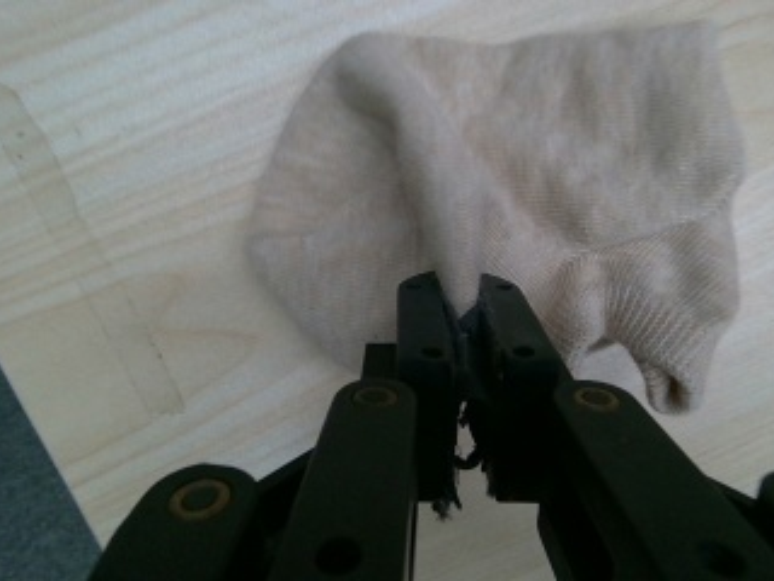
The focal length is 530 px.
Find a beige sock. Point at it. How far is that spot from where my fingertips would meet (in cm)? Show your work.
Where the fingertips would meet: pixel (453, 325), depth ≈ 11.4 cm
Beige sock: pixel (526, 182), depth ≈ 11.0 cm
Forward = object depth − fingertip depth = 11.0 − 11.4 = -0.4 cm
Right of the fingertips ≈ 1.5 cm
Down from the fingertips ≈ -3.0 cm
Distance = √(forward² + right² + down²) = √((-0.4)² + 1.5² + (-3.0)²) = 3.4 cm
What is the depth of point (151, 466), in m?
0.136
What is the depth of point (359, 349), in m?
0.116
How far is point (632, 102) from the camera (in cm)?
10.5
